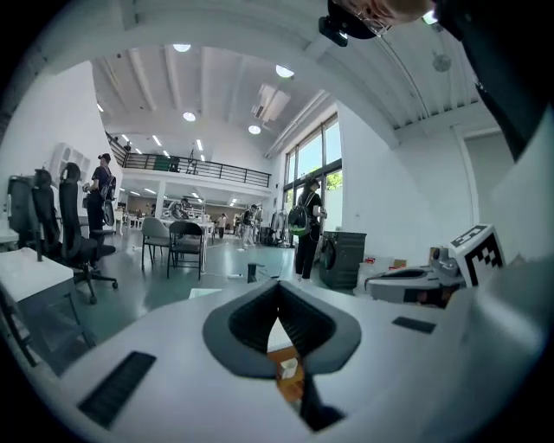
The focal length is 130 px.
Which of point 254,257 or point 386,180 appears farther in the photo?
point 254,257

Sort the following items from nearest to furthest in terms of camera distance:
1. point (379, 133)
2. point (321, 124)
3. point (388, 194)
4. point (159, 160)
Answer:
point (379, 133), point (388, 194), point (321, 124), point (159, 160)

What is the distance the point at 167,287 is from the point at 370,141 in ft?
13.080

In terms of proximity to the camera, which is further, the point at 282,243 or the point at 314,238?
the point at 282,243

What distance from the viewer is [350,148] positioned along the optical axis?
2500 mm

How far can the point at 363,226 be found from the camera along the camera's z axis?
7.163 feet

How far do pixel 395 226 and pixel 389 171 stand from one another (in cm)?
93.5

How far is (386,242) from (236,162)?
6710mm

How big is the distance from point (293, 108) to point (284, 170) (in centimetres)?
269.3

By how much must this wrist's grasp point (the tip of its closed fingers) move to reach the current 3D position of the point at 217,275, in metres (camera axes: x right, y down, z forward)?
(-0.888, 0.791, 1.660)

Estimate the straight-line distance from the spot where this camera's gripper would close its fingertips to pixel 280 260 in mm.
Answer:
3203

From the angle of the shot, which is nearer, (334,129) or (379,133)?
(379,133)

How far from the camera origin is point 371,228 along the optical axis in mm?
2040

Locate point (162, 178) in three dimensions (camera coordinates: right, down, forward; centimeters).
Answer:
(-490.0, -174.1, 443.0)

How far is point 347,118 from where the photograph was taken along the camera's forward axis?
249.9 cm

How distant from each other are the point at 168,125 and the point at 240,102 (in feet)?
12.621

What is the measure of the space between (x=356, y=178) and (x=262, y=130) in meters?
5.345

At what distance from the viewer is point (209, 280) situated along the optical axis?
1562mm

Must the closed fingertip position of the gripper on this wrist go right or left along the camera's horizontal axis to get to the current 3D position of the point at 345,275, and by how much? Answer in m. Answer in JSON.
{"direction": "right", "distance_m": 0.992}

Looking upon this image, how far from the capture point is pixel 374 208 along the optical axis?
202.2cm

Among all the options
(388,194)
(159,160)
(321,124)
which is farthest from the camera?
(159,160)

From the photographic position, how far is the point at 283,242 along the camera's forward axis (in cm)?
495.9

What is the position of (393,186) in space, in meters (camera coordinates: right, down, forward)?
(1.932, -0.543, 1.714)

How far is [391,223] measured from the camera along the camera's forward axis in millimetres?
1726

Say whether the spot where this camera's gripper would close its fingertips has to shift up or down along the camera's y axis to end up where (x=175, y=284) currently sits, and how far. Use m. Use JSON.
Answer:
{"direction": "down", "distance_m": 0.738}

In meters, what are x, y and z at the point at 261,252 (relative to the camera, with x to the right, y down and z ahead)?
(-0.453, 1.011, 3.908)

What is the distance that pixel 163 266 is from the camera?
1.642 meters
